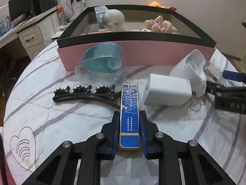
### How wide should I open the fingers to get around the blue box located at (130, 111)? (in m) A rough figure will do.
0.02 m

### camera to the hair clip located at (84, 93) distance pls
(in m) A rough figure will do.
0.13 m

